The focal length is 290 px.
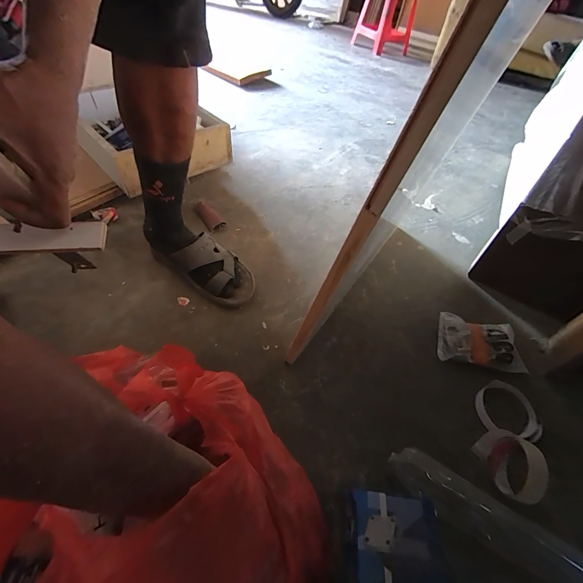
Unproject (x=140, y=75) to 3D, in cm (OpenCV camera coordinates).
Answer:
(-19.5, -27.9, 38.1)

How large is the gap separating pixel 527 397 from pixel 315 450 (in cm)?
41.1

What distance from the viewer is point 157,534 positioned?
0.695 feet

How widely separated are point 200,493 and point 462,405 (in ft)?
1.549

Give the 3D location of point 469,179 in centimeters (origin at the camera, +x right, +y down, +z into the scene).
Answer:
(68.2, -42.9, 112.9)

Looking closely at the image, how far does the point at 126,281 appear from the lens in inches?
24.61

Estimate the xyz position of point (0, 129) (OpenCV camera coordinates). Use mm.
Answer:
(-227, -126, 230)

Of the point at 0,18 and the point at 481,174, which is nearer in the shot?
the point at 0,18

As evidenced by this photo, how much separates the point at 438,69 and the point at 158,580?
0.385 metres

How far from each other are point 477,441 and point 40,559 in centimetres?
60.6

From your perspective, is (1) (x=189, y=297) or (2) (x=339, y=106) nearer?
(1) (x=189, y=297)

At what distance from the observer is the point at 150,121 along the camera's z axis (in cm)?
41.6

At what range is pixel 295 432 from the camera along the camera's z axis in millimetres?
468

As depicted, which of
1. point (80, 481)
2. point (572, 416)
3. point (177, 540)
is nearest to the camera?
point (80, 481)

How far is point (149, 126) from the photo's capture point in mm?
424

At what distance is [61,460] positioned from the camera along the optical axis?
17.1 cm

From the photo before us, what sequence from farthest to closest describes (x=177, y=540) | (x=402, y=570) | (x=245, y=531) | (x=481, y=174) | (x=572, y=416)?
(x=481, y=174) > (x=572, y=416) > (x=402, y=570) > (x=245, y=531) > (x=177, y=540)

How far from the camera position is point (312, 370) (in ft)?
1.780

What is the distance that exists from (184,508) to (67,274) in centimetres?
53.9

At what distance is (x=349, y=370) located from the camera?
54.9 cm

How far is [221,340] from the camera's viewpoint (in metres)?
0.555

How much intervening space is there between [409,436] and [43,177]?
22.54 inches

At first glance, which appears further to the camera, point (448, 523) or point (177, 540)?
point (448, 523)
